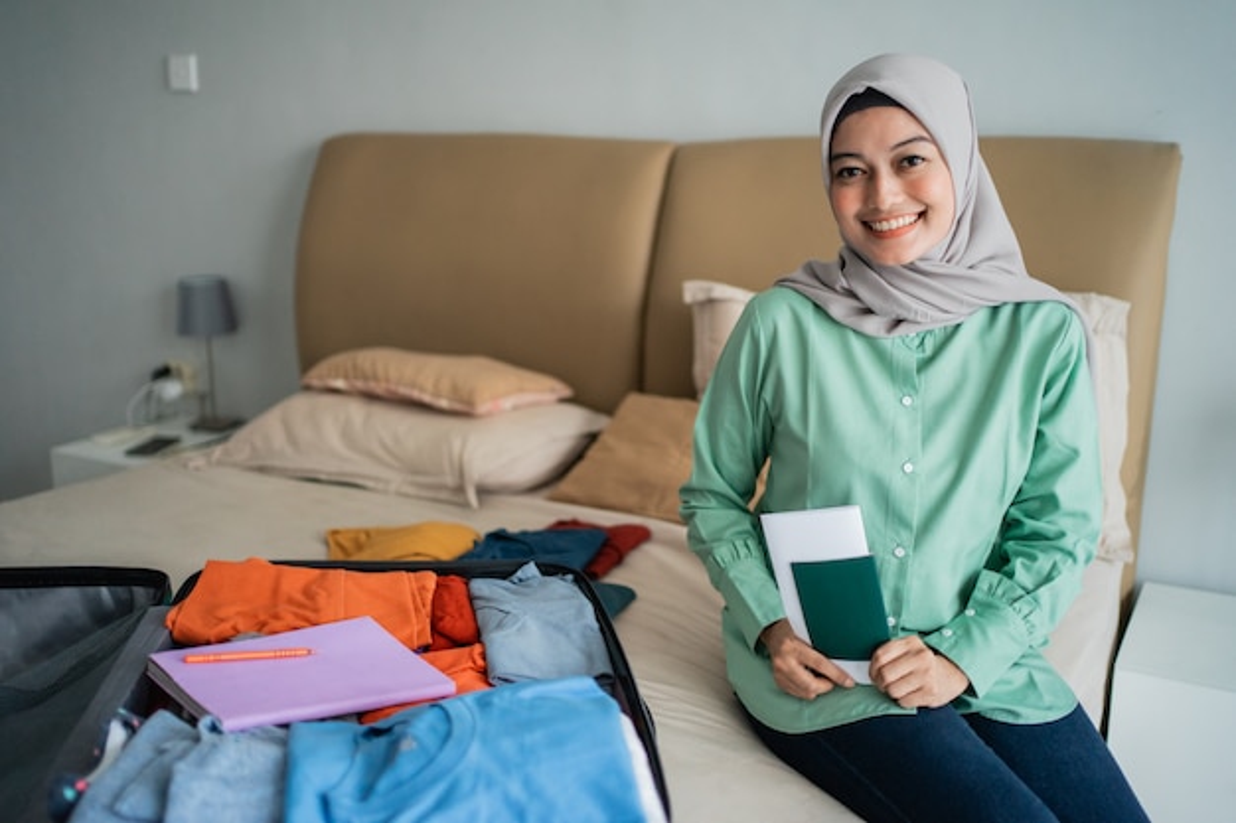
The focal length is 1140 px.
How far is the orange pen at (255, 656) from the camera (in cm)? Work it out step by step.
Edges: (182, 659), (312, 651)
Actual span across the line of sight ≈ 14.6 cm
Apparent span = √((312 − 182)² + (659 − 651)²) = 130 px
Depth = focal length × actual span / apparent span = 1140 × 14.6 / 130 = 128.0 cm
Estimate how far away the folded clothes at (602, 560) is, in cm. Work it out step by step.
Edges: (548, 528), (649, 528)
Actual span across the line of sight ≈ 18.1 cm
Apparent span = 649 − 548 = 101 px
Depth = focal length × actual span / apparent span = 1140 × 18.1 / 101 = 204.3 cm
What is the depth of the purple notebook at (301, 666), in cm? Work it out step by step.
Edges: (148, 664), (454, 693)
Actual span across the line of sight ≈ 33.5 cm
Apparent span = √((454 − 148)² + (693 − 664)²) = 307 px
Depth = focal length × actual span / apparent span = 1140 × 33.5 / 307 = 124.4 cm
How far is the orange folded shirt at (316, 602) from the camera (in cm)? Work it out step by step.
Edges: (167, 614), (431, 618)
Actual span across the line of sight ≈ 34.4 cm
Apparent span = √((431 − 167)² + (618 − 614)²) = 264 px
Depth = focal length × actual span / apparent span = 1140 × 34.4 / 264 = 148.5 cm
